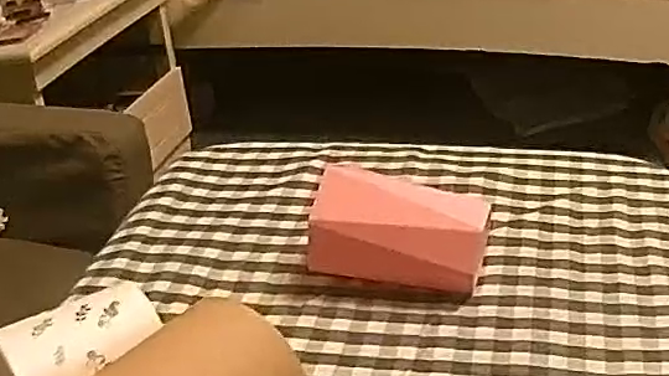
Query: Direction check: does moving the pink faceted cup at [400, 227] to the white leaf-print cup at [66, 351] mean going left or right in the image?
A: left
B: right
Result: A
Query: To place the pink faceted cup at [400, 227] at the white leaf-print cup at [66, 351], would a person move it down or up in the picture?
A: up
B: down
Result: B
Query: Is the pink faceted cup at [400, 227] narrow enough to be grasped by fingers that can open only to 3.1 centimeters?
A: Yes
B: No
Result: B
